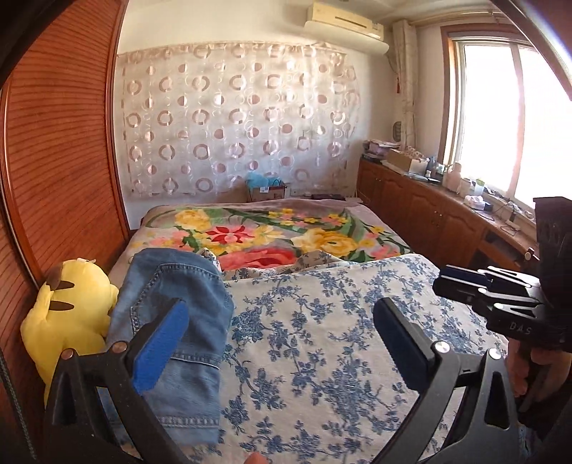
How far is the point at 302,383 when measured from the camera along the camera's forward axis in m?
0.228

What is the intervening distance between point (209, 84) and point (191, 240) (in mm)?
1410

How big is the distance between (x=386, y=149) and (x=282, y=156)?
1.000 metres

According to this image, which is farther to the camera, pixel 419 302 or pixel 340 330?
pixel 419 302

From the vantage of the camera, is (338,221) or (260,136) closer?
(338,221)

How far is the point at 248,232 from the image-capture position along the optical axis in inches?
43.57

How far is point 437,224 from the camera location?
1.288 meters

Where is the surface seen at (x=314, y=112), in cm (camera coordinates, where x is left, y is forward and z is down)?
(-31.1, 178.0, -117.2)

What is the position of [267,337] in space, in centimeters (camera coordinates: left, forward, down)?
(1.9, 29.0, 13.8)

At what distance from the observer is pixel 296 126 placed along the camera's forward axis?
6.006 ft

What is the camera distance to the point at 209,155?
5.840 ft

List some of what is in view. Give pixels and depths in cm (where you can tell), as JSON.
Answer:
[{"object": "bright floral blanket", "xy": [271, 232], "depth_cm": 111.6}, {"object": "cardboard box", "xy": [266, 190], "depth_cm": 184.4}, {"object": "low wooden cabinet", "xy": [429, 213], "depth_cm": 135.5}, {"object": "folded blue denim pants", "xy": [186, 321]}, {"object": "blue-flowered sheet", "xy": [321, 338], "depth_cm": 29.1}, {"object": "yellow plush toy", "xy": [68, 314]}]

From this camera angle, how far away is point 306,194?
2.139 meters

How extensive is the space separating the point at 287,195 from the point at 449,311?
187.3 cm

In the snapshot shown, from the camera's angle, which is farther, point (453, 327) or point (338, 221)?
point (338, 221)

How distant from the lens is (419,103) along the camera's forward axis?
5.037ft

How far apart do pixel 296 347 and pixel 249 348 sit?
0.064m

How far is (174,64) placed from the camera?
49.95 inches
